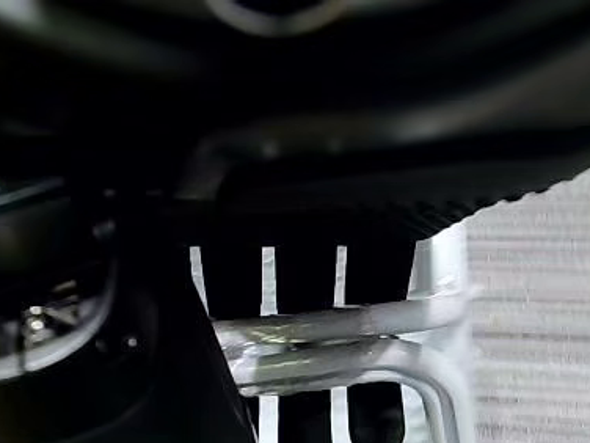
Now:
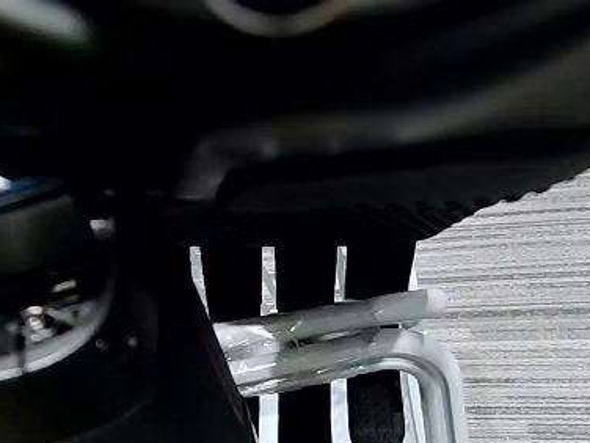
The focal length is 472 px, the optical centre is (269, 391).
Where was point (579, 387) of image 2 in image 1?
[585, 412]
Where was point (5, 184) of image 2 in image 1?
on the gripper
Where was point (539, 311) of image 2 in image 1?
[549, 336]
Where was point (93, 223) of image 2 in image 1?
on the gripper
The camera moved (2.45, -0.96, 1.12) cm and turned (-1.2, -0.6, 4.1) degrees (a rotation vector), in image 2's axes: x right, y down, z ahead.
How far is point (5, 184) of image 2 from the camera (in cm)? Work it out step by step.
In image 1: it moves with the camera, so can't triangulate
Estimated depth ~ 4.9 cm
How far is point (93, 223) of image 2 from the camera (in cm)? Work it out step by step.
In image 1: it moves with the camera, so can't triangulate
Estimated depth ~ 5.3 cm
